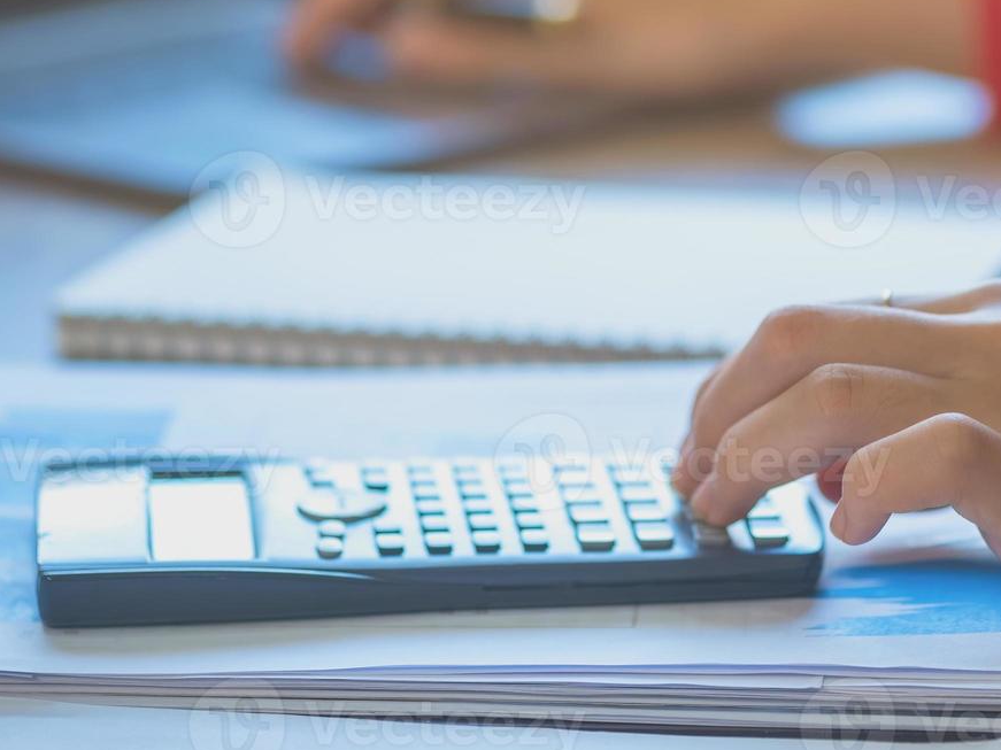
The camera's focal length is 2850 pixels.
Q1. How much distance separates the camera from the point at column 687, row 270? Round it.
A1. 66 cm

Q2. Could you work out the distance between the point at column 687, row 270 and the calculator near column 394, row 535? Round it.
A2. 15 cm

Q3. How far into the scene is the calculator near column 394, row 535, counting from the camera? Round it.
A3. 53 cm

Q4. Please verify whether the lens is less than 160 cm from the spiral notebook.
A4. yes

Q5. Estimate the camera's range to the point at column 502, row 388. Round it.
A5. 61 cm

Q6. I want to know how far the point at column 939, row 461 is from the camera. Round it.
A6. 52 cm

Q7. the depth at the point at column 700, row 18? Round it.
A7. 85 cm

